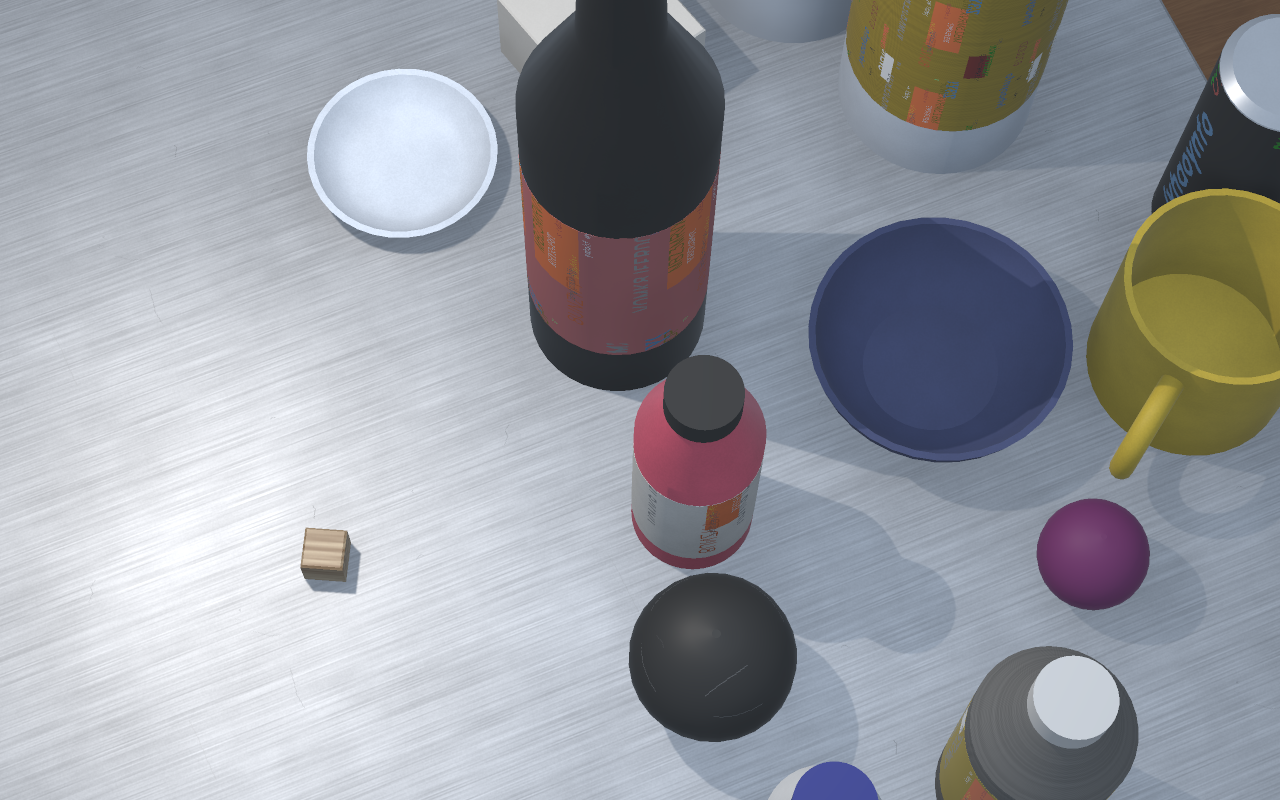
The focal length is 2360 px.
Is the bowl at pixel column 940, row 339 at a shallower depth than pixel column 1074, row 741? no
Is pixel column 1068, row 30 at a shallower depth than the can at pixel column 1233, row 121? no
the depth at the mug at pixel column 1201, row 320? The camera is 102.5 cm from the mug at pixel column 1201, row 320.
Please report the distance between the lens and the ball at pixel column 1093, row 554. The depth is 94.3 cm.
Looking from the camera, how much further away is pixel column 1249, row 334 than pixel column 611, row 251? It's 13.9 cm deeper.
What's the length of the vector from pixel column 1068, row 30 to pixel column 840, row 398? They're about 22.3 cm apart.
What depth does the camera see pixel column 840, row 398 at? Estimated at 99.0 cm.
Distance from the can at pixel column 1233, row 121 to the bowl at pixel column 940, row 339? About 16.1 cm apart.
